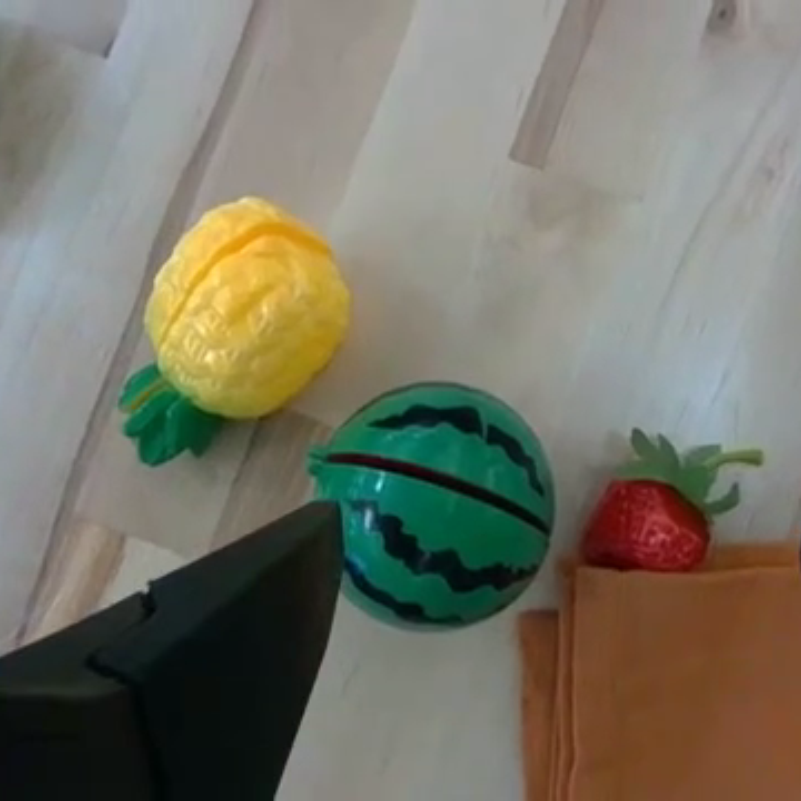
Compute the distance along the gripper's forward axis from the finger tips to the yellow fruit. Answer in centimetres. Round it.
8
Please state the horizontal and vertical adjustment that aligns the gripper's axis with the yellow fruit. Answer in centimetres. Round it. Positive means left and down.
+8, -2
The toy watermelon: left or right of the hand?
left
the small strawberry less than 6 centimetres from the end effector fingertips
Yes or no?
no
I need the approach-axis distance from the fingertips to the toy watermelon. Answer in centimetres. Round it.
5
